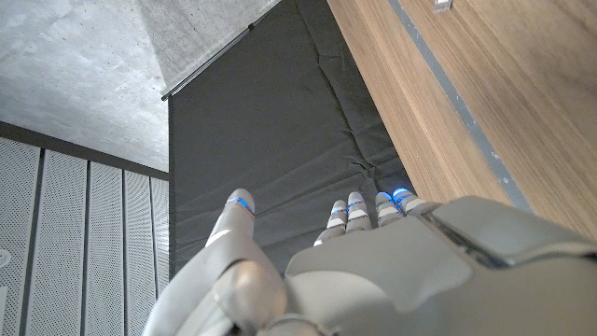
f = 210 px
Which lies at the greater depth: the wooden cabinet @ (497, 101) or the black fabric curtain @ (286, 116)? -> the black fabric curtain
